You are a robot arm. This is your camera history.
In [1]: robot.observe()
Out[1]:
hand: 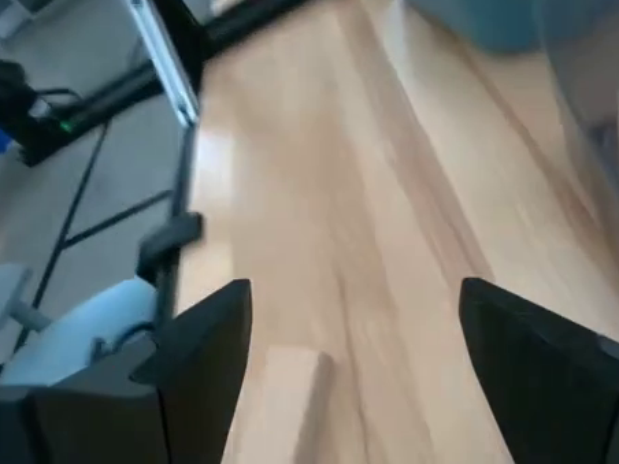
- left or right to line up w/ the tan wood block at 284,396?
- left
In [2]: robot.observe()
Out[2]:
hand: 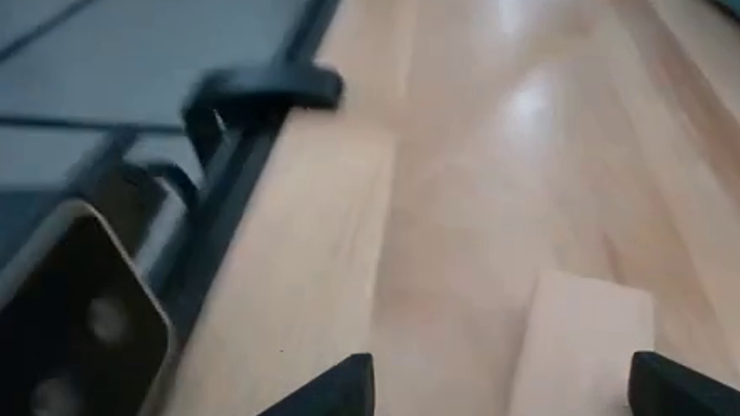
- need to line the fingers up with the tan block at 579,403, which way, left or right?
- right
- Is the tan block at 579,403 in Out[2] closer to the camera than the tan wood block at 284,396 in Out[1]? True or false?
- true
